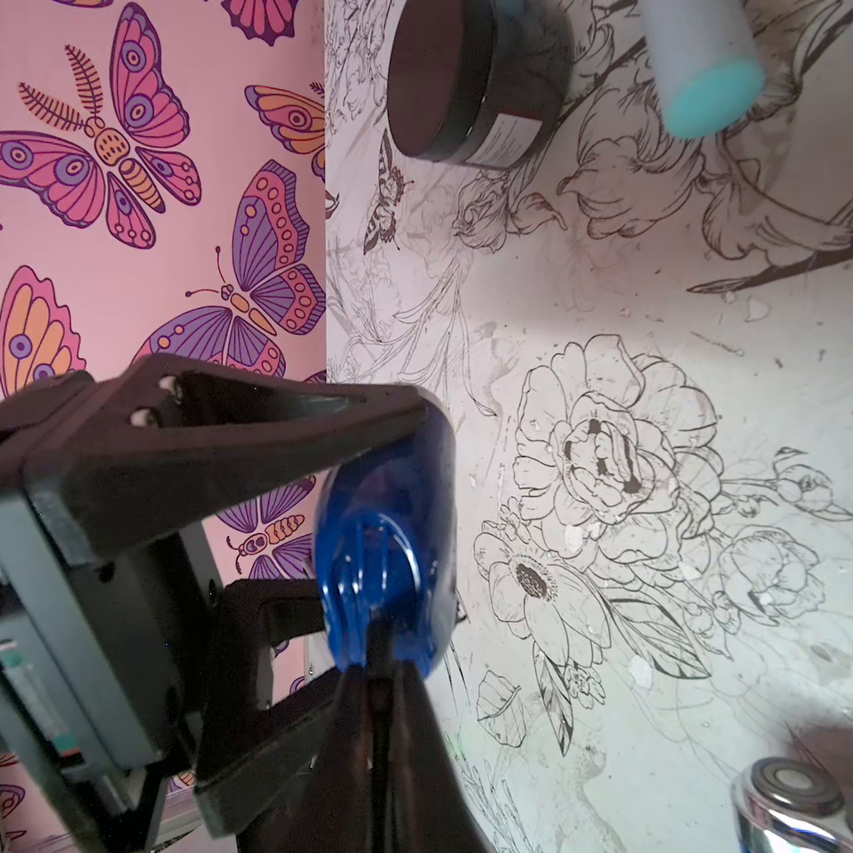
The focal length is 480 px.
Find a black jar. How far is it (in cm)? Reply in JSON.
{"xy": [478, 72], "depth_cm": 19.8}
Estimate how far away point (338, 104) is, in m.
0.453
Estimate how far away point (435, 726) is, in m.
0.076
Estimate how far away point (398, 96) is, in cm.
23.7
